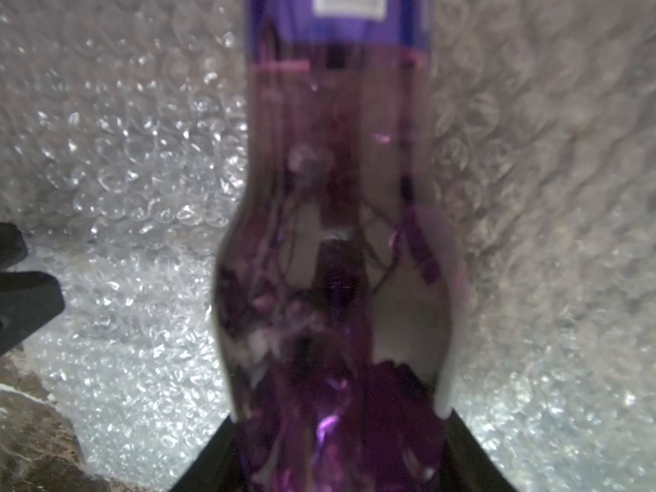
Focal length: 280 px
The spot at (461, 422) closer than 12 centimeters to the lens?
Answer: Yes
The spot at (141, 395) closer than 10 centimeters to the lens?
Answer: No
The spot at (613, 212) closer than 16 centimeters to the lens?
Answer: Yes
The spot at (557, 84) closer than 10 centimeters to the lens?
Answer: Yes
